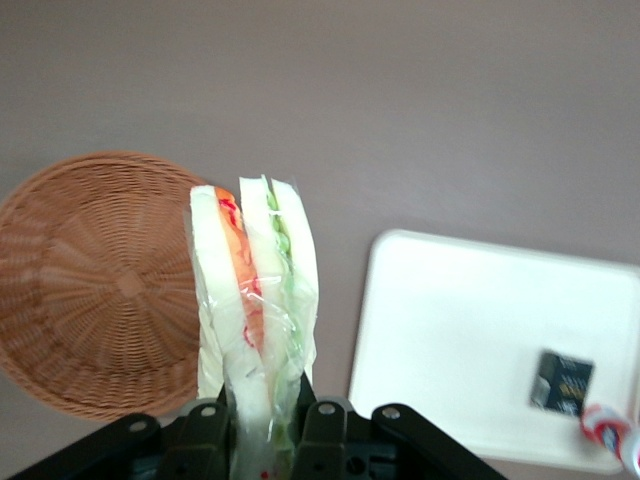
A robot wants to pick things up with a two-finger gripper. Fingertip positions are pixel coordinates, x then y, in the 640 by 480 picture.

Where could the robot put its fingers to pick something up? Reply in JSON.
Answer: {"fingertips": [[530, 372], [594, 389]]}

